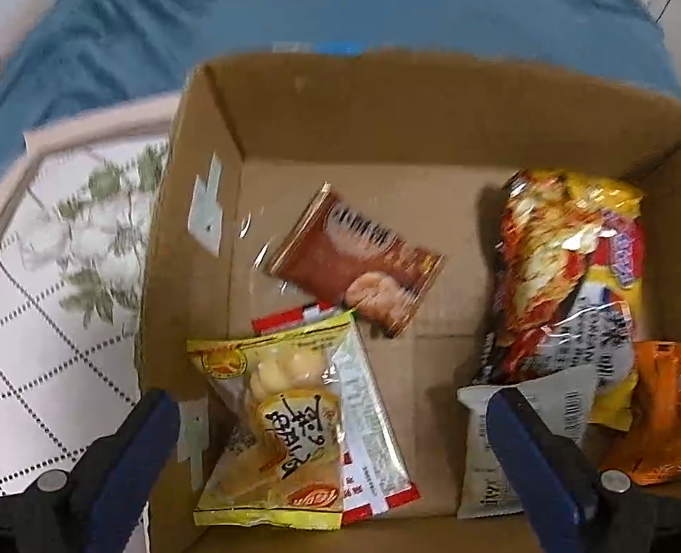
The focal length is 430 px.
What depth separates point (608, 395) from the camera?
0.225 metres

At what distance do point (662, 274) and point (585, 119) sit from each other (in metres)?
0.138

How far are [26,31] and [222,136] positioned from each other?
2.538 ft

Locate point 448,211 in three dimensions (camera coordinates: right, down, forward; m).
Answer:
(0.074, -0.044, 0.286)

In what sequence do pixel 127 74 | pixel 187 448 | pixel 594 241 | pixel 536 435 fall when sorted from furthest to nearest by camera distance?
pixel 127 74
pixel 594 241
pixel 187 448
pixel 536 435

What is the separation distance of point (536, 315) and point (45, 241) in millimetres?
339

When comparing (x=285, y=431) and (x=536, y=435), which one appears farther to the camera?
(x=285, y=431)

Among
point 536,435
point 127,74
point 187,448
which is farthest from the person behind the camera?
point 127,74

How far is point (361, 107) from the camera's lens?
9.20 inches

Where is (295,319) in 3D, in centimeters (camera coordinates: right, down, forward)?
(-2.7, 2.6, 25.8)

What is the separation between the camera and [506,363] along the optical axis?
232 millimetres

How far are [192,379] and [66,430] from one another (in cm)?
11.2

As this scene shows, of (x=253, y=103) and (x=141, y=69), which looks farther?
(x=141, y=69)

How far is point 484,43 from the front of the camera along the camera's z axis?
28.36 inches

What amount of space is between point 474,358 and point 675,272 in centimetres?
17.1

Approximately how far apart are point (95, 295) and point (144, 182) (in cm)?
8.5

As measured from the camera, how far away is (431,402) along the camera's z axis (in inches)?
10.08

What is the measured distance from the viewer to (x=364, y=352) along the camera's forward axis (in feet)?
0.840

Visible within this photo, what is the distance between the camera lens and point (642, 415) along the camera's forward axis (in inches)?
8.38

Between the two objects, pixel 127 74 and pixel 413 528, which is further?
pixel 127 74

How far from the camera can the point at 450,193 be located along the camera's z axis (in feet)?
0.947

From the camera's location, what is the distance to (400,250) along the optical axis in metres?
0.265

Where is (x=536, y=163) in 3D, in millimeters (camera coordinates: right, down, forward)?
(139, -80, 276)
